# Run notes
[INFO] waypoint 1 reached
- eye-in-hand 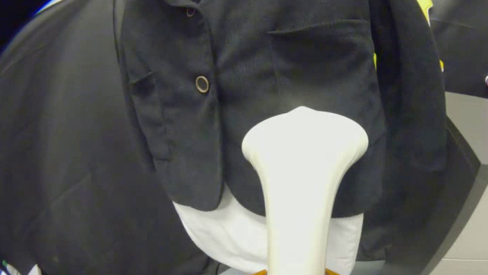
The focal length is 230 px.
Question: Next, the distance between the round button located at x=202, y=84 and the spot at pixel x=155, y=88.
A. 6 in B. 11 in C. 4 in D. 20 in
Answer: C

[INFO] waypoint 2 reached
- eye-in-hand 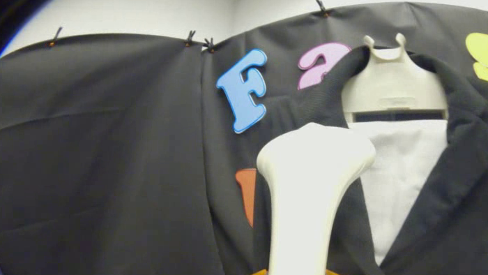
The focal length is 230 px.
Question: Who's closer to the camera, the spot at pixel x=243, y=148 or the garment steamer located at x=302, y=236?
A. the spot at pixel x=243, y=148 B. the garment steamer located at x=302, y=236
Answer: B

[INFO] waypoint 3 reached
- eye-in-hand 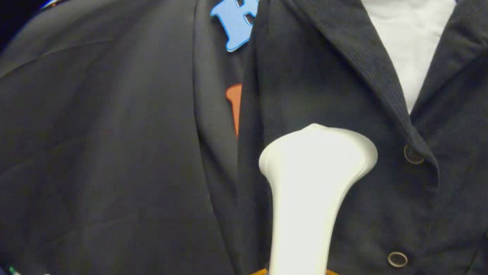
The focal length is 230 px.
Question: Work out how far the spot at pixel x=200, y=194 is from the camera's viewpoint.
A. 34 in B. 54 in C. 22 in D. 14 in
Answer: A

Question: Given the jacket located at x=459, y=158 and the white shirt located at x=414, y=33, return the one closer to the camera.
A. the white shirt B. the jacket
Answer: B

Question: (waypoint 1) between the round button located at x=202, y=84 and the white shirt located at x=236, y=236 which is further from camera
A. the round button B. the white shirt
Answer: B

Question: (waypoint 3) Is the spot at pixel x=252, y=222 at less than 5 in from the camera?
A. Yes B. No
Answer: B

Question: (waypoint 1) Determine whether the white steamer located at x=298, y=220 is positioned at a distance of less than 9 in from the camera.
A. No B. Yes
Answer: B

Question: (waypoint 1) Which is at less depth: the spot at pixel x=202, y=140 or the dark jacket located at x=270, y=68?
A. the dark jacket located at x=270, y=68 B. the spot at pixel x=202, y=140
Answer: A

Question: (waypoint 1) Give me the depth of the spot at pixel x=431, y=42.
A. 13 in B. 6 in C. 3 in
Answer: B

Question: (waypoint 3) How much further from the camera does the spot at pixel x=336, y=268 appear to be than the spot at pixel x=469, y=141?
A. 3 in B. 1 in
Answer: A

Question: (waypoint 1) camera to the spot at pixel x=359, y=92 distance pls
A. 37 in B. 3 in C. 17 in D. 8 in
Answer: D

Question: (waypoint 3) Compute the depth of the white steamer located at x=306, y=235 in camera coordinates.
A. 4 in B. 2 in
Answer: A

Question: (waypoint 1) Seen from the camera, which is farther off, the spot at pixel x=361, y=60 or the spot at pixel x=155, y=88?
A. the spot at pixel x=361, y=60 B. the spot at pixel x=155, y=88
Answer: B

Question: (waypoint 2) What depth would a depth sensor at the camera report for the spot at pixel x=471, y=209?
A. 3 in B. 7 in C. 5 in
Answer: C

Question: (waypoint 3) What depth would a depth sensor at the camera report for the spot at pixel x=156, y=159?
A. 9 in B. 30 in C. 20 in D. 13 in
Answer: B

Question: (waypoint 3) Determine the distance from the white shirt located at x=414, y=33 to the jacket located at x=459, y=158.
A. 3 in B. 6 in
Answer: B

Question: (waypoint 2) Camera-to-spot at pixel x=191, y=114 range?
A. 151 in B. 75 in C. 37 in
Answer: C

